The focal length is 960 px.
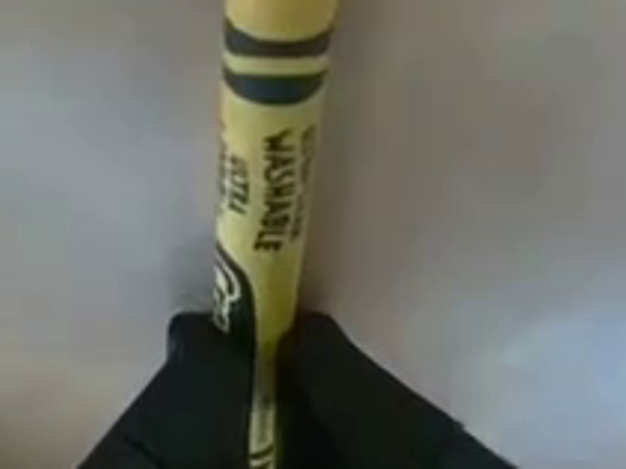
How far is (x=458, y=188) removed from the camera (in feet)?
0.322

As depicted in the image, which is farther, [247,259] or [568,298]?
[568,298]

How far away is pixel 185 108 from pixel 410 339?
0.150 ft

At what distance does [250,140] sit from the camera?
0.083 metres

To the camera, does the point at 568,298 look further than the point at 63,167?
Yes

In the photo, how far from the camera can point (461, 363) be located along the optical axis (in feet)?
0.402

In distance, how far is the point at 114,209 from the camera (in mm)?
95

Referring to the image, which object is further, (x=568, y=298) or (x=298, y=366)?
(x=568, y=298)

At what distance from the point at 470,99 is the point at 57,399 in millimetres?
66

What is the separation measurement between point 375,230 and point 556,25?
2.9 centimetres

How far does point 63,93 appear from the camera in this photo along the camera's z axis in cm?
8.3

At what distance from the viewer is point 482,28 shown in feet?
0.272

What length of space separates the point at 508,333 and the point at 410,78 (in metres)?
0.043

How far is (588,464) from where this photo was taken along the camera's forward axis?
0.145 metres

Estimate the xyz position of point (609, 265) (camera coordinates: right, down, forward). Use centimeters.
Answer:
(3.1, 0.3, 11.0)

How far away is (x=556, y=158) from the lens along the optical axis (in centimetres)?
9.6

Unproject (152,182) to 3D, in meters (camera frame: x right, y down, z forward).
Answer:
(-0.016, -0.005, 0.093)

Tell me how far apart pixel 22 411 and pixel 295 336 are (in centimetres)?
4.5

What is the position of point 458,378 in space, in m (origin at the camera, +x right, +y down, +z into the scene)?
(0.018, 0.018, 0.125)

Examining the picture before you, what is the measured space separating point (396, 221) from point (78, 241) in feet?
0.108

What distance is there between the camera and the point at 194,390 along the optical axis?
0.270ft
